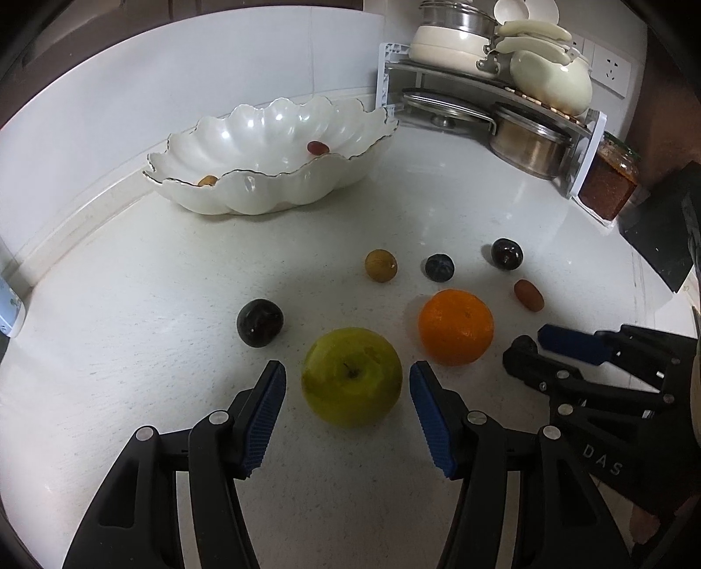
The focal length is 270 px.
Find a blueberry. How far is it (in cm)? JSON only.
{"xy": [439, 265], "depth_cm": 19.1}
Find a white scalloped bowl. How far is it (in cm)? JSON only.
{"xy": [259, 156], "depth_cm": 32.3}
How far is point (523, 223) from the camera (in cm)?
25.6
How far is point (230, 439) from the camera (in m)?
0.065
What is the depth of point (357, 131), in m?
0.301
